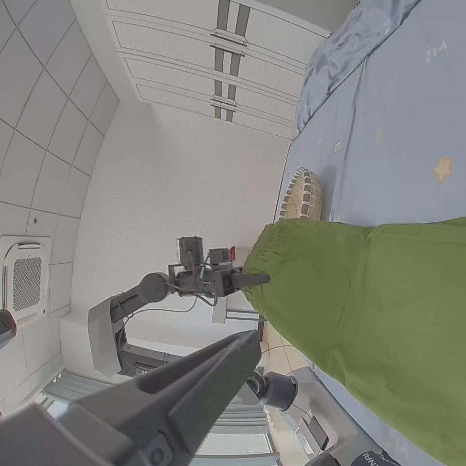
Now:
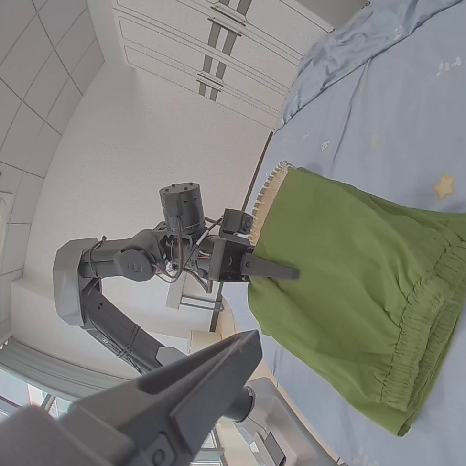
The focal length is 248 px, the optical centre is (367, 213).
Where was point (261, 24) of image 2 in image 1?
[261, 42]
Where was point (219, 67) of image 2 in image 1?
[229, 89]
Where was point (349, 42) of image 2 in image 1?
[344, 44]
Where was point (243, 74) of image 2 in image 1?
[253, 92]
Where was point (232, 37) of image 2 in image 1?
[236, 59]
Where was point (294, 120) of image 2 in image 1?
[307, 127]
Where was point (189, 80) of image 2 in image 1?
[203, 106]
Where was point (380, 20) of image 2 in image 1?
[369, 18]
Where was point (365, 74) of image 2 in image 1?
[364, 73]
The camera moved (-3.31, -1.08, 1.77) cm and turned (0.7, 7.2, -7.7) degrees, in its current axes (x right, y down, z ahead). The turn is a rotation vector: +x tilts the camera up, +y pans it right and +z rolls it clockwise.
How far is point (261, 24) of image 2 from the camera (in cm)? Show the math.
Same point in image 1: (261, 42)
Lens distortion: too large to triangulate
Depth ≈ 116.6 cm
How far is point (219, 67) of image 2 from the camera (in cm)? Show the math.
Same point in image 1: (229, 89)
Lens distortion: too large to triangulate
Depth ≈ 158.0 cm
